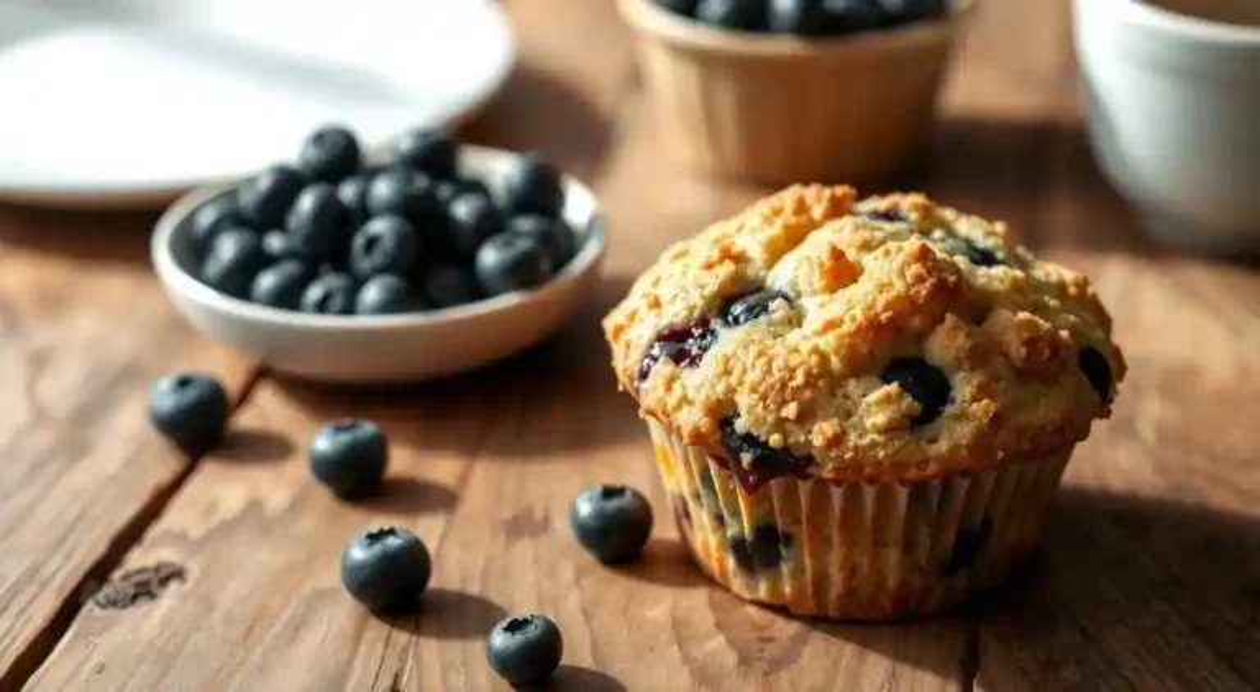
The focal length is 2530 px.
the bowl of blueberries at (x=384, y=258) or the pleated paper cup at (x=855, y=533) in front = the pleated paper cup
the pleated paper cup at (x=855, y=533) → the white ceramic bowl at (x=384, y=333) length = 11.3 cm
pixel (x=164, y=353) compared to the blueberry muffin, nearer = the blueberry muffin
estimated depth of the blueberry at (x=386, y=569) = 42.6 cm
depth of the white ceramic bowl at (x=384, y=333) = 48.7 cm
